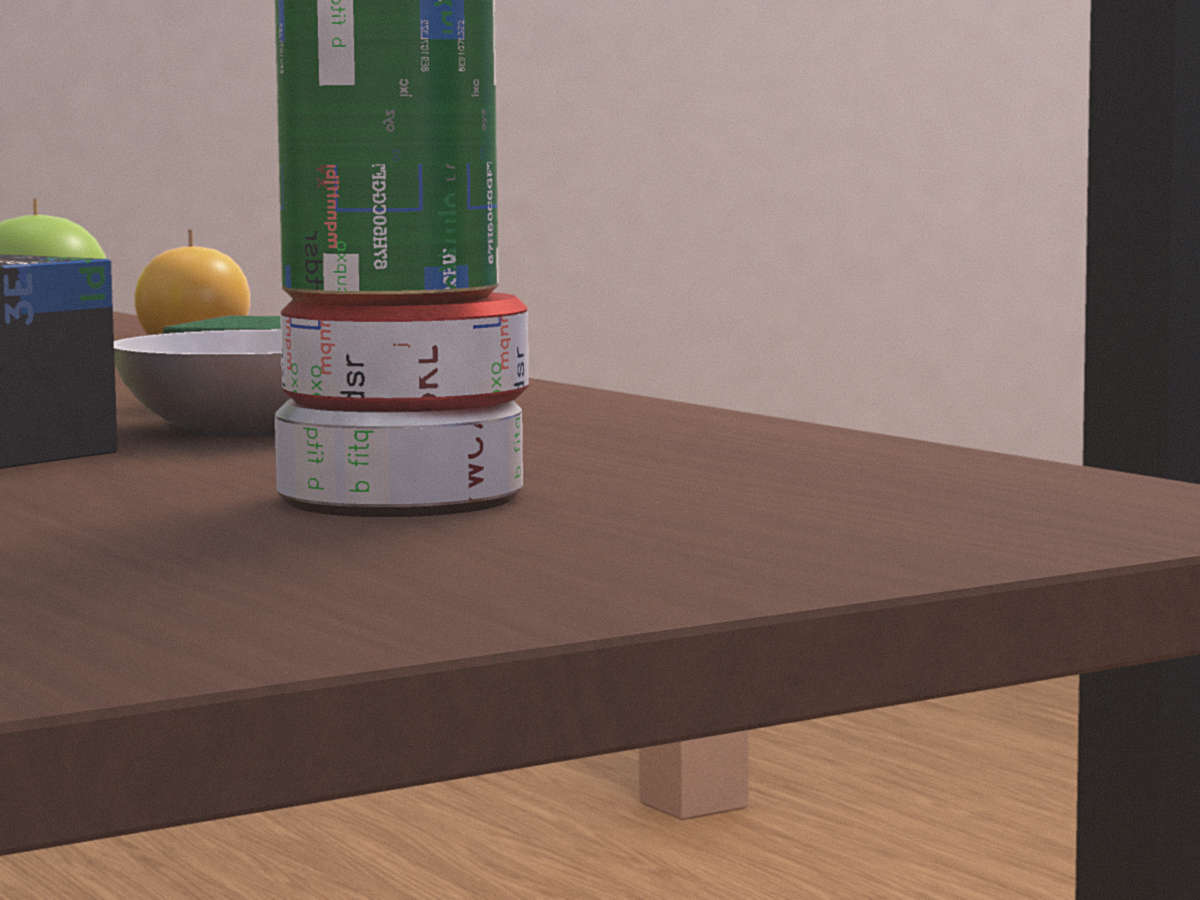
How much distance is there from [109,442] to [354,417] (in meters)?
0.204

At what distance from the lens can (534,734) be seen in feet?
2.031

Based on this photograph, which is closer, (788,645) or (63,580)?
(788,645)

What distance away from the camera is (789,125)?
14.762 feet

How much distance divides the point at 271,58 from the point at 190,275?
3488mm

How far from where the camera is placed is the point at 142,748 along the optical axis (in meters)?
0.563

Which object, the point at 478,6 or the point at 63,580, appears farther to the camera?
the point at 478,6

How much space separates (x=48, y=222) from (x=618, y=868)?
1.619 metres

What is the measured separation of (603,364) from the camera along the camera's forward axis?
4.668 meters

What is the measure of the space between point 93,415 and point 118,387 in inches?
10.37

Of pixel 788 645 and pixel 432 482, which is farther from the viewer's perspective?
pixel 432 482

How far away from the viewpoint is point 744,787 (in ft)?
10.344

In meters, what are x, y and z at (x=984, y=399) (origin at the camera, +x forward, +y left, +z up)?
(4.452, -0.688, 0.090)

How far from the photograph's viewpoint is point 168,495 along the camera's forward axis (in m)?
0.879

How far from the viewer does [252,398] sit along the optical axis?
101.5cm

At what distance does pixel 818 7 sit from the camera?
175.41 inches

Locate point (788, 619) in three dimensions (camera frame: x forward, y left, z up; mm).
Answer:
(659, -50, -45)

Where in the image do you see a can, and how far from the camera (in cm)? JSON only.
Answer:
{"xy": [398, 460], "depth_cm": 82.0}
